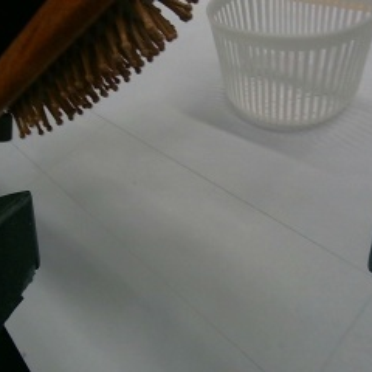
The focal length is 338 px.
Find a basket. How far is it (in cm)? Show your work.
Location: (295, 64)
Opposite edges: (220, 64), (363, 64)
Size in pixels = 363 - 220 = 143 px
Actual size: about 11.7 cm
Distance = focal length * actual size / size in pixels = 338 * 11.7 / 143 = 27.7 cm
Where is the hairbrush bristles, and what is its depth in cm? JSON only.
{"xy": [100, 53], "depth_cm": 12.6}
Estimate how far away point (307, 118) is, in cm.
29.8
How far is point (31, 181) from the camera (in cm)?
35.9
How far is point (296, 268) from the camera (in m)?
0.234
